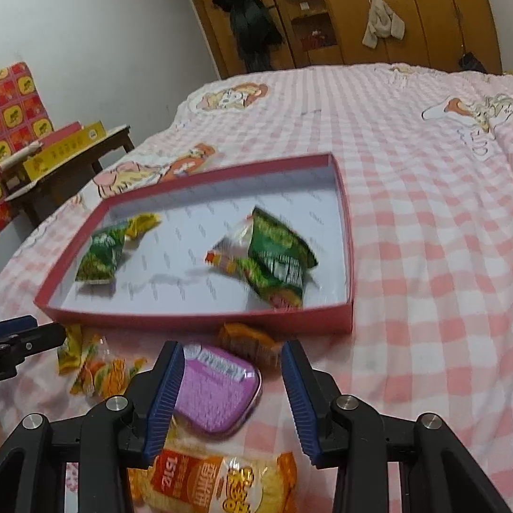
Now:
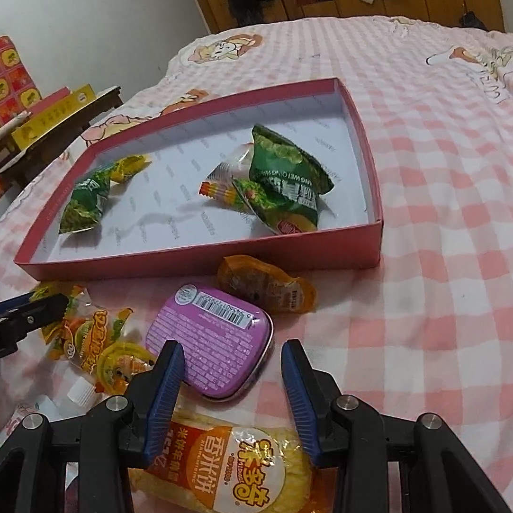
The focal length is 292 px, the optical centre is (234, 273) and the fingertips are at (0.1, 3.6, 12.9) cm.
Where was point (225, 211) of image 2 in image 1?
[226, 279]
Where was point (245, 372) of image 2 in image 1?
[237, 414]
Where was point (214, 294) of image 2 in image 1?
[215, 351]
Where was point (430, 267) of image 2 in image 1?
[394, 335]
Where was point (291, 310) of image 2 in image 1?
[276, 368]
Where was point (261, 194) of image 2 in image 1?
[257, 272]
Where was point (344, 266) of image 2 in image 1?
[322, 333]
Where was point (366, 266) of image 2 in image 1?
[340, 333]
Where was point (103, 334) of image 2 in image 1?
[121, 378]
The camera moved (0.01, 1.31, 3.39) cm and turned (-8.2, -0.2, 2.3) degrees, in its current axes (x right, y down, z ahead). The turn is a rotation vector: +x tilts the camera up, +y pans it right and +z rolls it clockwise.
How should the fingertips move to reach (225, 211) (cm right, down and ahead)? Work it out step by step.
In image 1: (226, 279)
Lens distortion: too large to triangulate
Estimated depth ≈ 18.8 cm
Right of the camera = (x - centre x) * depth / focal length = (225 - 234) * 18.8 / 292 = -0.6 cm
Down from the camera = (y - centre y) * depth / focal length = (211 - 273) * 18.8 / 292 = -4.0 cm
Offset = (right, down, depth) - fingertips = (-0.6, -4.0, 18.8) - (0.1, 3.6, 12.9) = (-0.7, -7.6, 5.9) cm
Between the fingers? no
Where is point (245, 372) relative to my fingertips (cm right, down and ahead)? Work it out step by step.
In image 1: (237, 414)
Lens distortion: too large to triangulate
Estimated depth ≈ 11.7 cm
Right of the camera = (x - centre x) * depth / focal length = (245 - 234) * 11.7 / 292 = 0.4 cm
Down from the camera = (y - centre y) * depth / focal length = (372 - 273) * 11.7 / 292 = 4.0 cm
Offset = (right, down, depth) - fingertips = (0.4, 4.0, 11.7) - (0.1, 3.6, 12.9) = (0.3, 0.4, -1.2) cm
Between the fingers? yes
